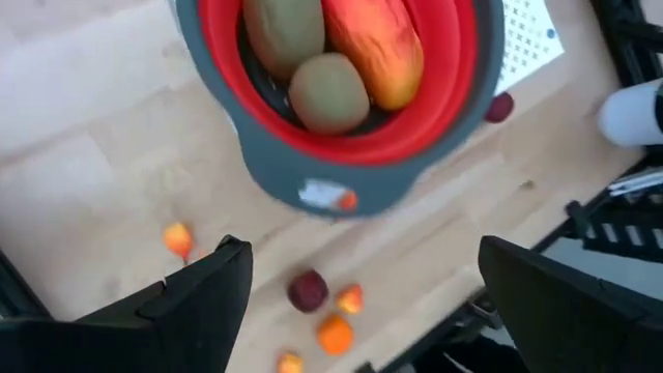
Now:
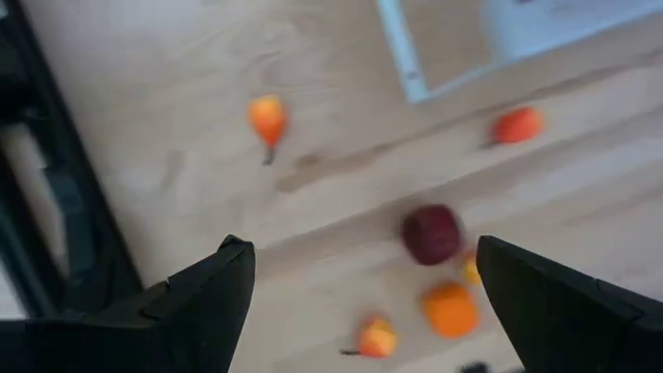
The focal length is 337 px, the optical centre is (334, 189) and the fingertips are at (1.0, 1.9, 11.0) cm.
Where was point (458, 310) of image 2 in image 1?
[338, 333]
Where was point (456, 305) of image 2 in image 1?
[336, 330]
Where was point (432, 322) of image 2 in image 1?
[323, 346]
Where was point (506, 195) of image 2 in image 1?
[352, 251]
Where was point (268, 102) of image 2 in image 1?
[177, 230]
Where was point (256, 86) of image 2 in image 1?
[165, 218]
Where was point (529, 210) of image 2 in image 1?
[372, 255]
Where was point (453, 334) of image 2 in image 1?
[338, 350]
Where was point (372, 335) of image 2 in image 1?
[284, 367]
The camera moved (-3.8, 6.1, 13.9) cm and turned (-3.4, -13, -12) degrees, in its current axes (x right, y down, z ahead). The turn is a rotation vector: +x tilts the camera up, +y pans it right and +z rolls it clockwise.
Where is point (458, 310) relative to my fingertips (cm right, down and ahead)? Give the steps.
Same point in image 1: (338, 333)
Lens distortion: small
Corrected for the turn = (338, 333) rotated by (3.4, 13, 12) degrees = (386, 318)
Disparity in x = 386 - 458 = -72 px
Pixels from centre = 386 - 334 = 52 px
Depth = (focal length × move right - pixels from centre × move ahead) / disparity = (337 × (-3.8) - 52 × 13.9) / (-72) = (-1280.6 - 722.8) / (-72) = -2003.4 / (-72) = 27.8 cm
Right of the camera ≈ 10.4 cm
Down from the camera ≈ 10.1 cm
From the fingertips = (right, down, depth) - fingertips = (10.4, 10.1, 27.8) - (1.0, 1.9, 11.0) = (9.4, 8.2, 16.8) cm
Between the fingers? no
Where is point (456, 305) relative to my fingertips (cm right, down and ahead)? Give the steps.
Same point in image 1: (336, 330)
Lens distortion: small
Corrected for the turn = (336, 330) rotated by (3.4, 13, 12) degrees = (385, 315)
Disparity in x = 385 - 456 = -71 px
Pixels from centre = 385 - 334 = 51 px
Depth = (focal length × move right - pixels from centre × move ahead) / disparity = (337 × (-3.8) - 51 × 13.9) / (-71) = (-1280.6 - 708.9) / (-71) = -1989.5 / (-71) = 28.0 cm
Right of the camera ≈ 10.3 cm
Down from the camera ≈ 9.7 cm
From the fingertips = (right, down, depth) - fingertips = (10.3, 9.7, 28.0) - (1.0, 1.9, 11.0) = (9.3, 7.8, 17.0) cm
Between the fingers? no
